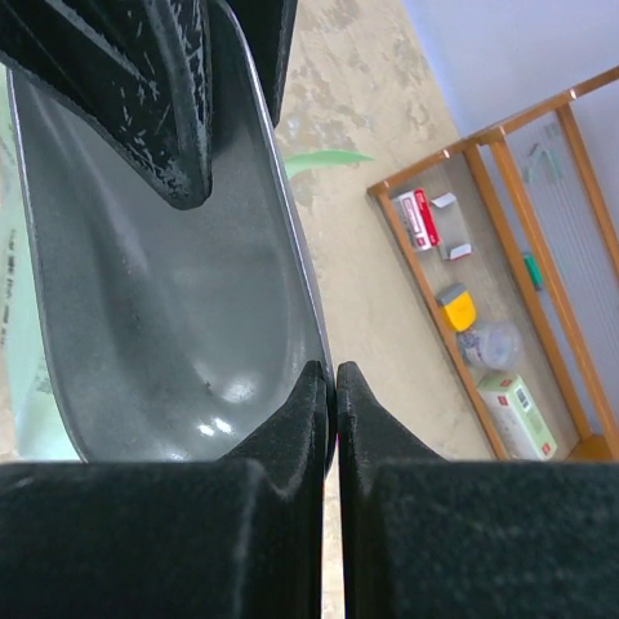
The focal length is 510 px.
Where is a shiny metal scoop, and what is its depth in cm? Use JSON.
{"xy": [182, 328], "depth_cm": 15.6}
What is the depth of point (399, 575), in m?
0.032
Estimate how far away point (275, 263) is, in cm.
14.4
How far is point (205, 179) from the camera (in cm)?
11.9
